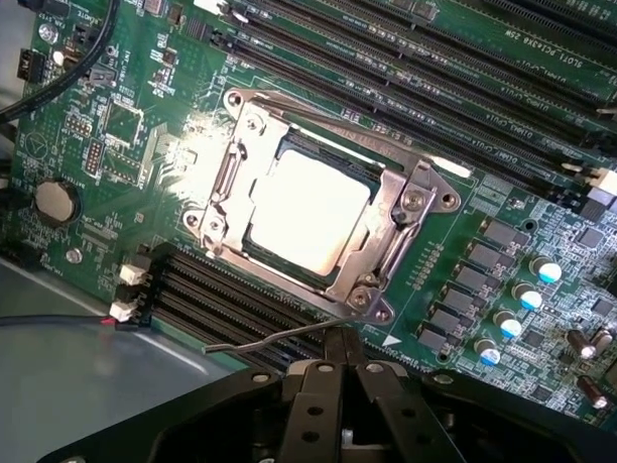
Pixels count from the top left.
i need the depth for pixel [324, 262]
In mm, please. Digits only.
164
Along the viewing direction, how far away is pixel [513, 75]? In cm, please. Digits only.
13.8
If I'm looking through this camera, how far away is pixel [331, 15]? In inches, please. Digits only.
5.7
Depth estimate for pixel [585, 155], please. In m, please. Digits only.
0.140
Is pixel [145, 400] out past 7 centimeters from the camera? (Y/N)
Y
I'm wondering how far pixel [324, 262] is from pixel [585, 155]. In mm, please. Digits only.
103
